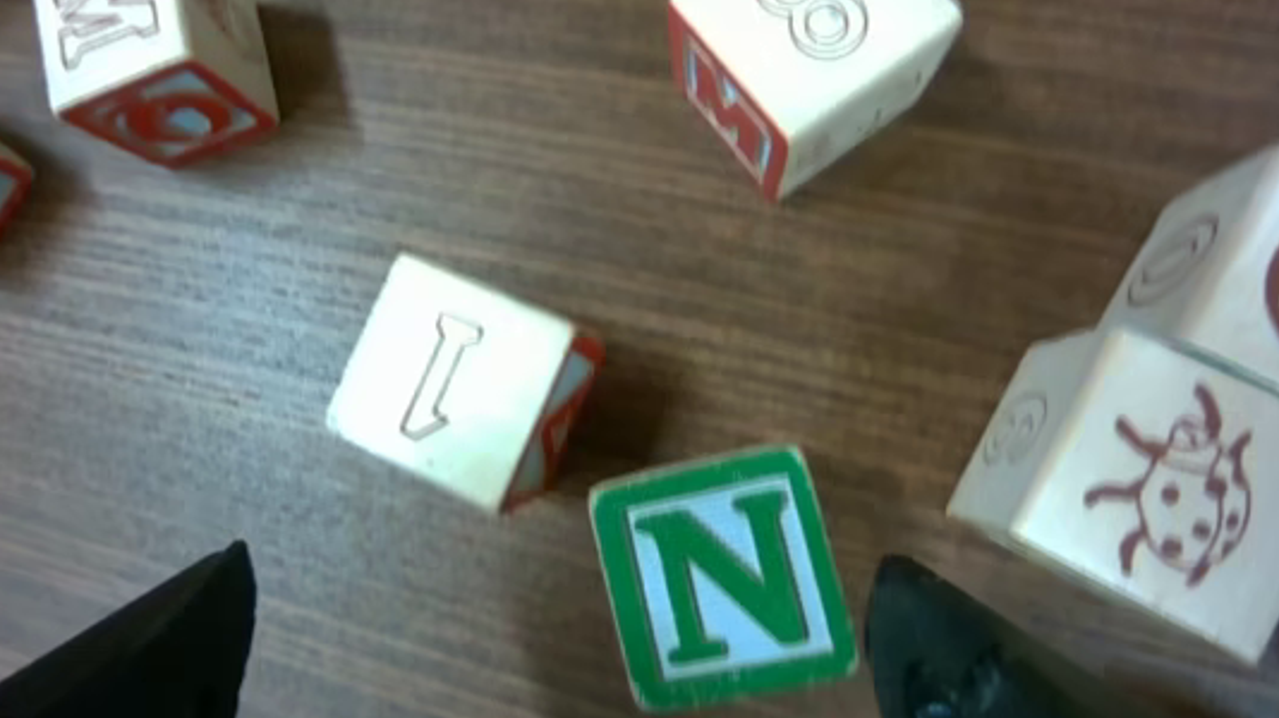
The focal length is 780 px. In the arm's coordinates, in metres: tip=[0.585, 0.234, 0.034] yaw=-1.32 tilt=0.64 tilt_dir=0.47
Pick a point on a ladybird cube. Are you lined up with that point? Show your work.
Ladybird cube: at (1143, 475)
Where the gripper would land if it went straight down: (601, 549)
Gap right in the image ≈ 0.074 m
Gap up in the image ≈ 0.013 m
Image right, in the arm's axes = (cos(yaw), sin(yaw)) = (cos(-1.32), sin(-1.32)) = (0.248, -0.969)
Image up, in the arm's axes = (-sin(yaw), cos(yaw)) = (0.969, 0.248)
Move = gap right · image right + gap up · image up = 0.074 · (0.248, -0.969) + 0.013 · (0.969, 0.248) = (0.031, -0.068) m
Goal = tip + move = (0.585, 0.234) + (0.031, -0.068) = (0.616, 0.166) m
Distance to move = √(0.031² + (-0.068)²) = 0.075 m
Lined up (within 0.02 m)? 0.075 ≥ 0.02, so no
